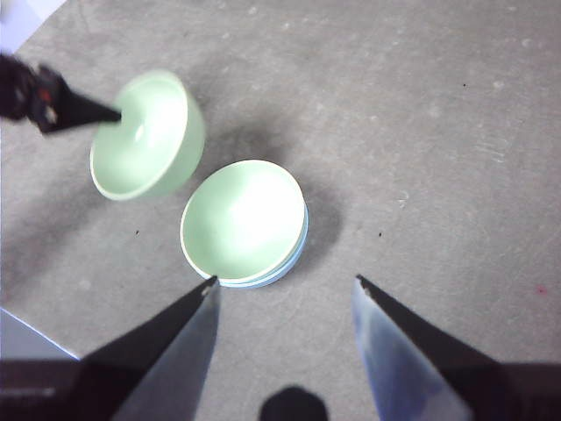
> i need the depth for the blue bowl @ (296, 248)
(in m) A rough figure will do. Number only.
0.39
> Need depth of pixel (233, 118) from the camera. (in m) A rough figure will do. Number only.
0.56
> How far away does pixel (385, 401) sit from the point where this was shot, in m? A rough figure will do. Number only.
0.10
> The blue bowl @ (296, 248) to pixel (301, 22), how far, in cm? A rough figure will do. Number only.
42
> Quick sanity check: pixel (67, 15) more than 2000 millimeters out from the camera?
no
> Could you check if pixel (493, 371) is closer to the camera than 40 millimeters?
no
